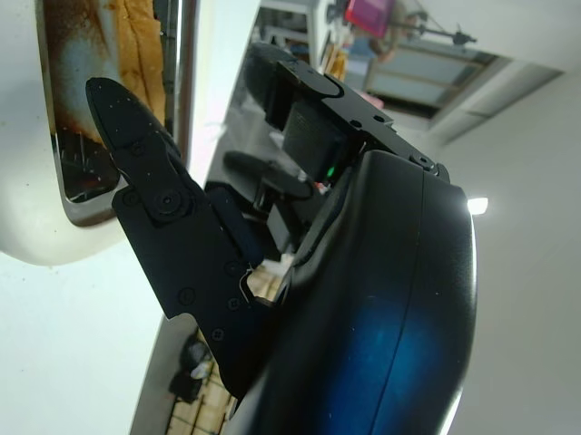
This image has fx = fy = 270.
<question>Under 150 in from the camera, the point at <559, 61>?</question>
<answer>yes</answer>
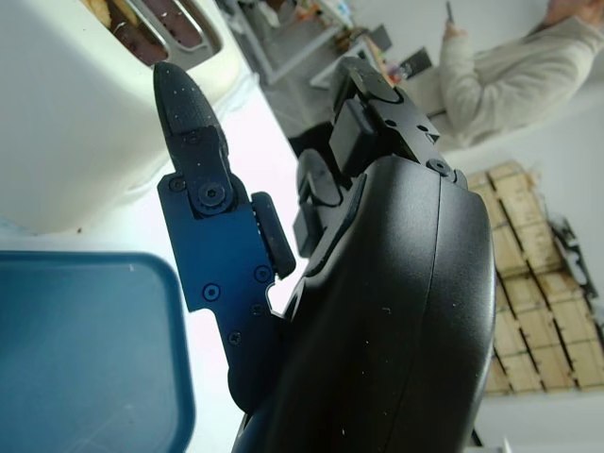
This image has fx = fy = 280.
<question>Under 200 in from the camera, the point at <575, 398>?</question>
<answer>yes</answer>
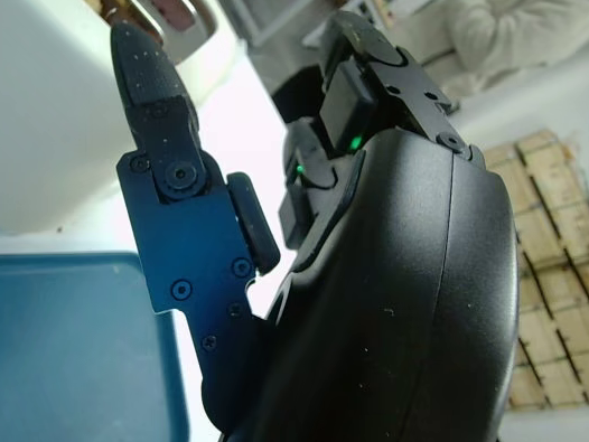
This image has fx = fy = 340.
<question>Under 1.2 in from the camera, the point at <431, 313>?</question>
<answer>no</answer>
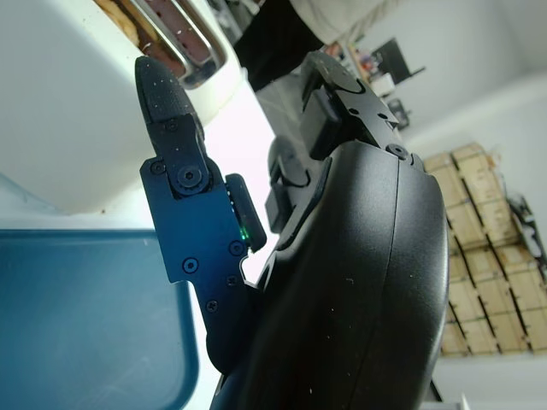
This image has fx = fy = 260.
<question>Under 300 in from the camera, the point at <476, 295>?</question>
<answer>yes</answer>
